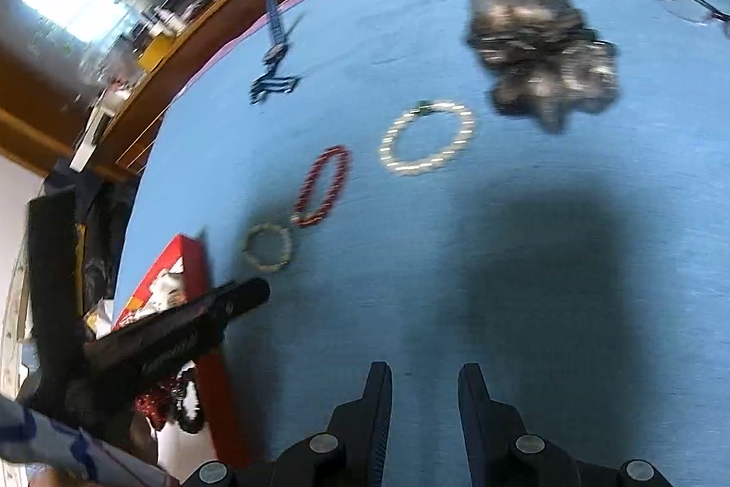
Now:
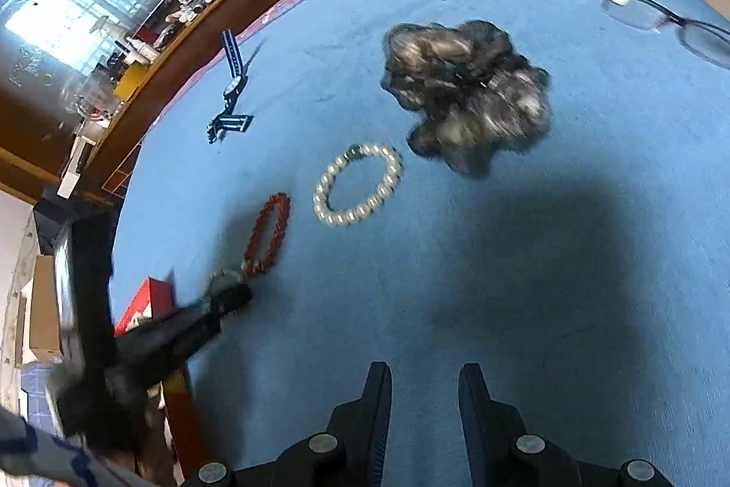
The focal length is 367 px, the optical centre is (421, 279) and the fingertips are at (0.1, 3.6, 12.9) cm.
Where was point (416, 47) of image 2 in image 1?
[500, 10]
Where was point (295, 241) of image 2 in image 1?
[356, 192]
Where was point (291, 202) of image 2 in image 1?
[351, 155]
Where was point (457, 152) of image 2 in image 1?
[542, 106]
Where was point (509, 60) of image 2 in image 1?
[584, 32]
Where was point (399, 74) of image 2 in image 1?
[482, 33]
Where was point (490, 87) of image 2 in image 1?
[567, 54]
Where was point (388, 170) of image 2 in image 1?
[462, 124]
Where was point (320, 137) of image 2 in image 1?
[381, 96]
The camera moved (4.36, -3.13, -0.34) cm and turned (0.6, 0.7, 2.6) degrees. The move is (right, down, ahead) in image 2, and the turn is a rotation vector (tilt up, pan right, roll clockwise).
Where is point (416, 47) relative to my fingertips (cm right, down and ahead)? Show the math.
Match in image 1: (500, 10)
Lens distortion: too large to triangulate
Depth ≈ 18.6 cm
Right of the camera ≈ -0.3 cm
Down from the camera ≈ -13.8 cm
Offset = (right, down, depth) - fingertips = (-0.3, -13.8, 18.6) - (0.1, 3.6, 12.9) = (-0.4, -17.4, 5.7) cm
Between the fingers? no
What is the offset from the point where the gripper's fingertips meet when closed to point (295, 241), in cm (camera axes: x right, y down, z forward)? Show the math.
Match in image 1: (356, 192)
Lens distortion: too large to triangulate
Depth ≈ 27.0 cm
Right of the camera ≈ -9.8 cm
Down from the camera ≈ -2.9 cm
Offset = (right, down, depth) - fingertips = (-9.8, -2.9, 27.0) - (0.1, 3.6, 12.9) = (-9.9, -6.5, 14.1) cm
Between the fingers? no
